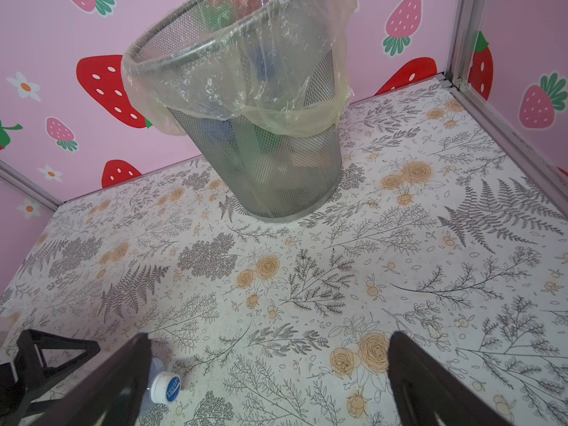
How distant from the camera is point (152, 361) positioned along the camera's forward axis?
1.056 feet

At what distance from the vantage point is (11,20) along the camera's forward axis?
44.0 cm

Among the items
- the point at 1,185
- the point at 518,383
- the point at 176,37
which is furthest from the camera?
the point at 1,185

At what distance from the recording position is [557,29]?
0.34 metres

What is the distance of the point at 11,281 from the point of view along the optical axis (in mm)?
600

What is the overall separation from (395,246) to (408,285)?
0.05 metres

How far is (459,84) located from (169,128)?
58.3cm

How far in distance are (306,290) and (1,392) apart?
34.0cm

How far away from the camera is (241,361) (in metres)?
0.33

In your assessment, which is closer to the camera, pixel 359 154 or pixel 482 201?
pixel 482 201

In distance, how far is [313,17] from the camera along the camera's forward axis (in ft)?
0.69

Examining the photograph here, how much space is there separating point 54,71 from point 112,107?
0.12 meters

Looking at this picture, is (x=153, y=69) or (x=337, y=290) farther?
(x=337, y=290)

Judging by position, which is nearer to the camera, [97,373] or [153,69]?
[97,373]

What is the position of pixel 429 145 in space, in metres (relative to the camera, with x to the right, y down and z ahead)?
(0.249, -0.109, 0.436)

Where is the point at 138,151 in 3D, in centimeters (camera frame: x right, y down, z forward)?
(-42.0, -16.5, 67.2)

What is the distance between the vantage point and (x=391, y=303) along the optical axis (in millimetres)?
314

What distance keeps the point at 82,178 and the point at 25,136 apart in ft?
0.52

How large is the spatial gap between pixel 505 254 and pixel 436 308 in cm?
10.5

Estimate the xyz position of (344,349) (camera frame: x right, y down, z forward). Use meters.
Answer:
(0.072, 0.154, 0.300)

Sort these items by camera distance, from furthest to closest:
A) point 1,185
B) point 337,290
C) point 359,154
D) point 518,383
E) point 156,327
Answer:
point 1,185, point 359,154, point 156,327, point 337,290, point 518,383

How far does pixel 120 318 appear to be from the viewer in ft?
1.40

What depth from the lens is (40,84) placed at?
0.53 m
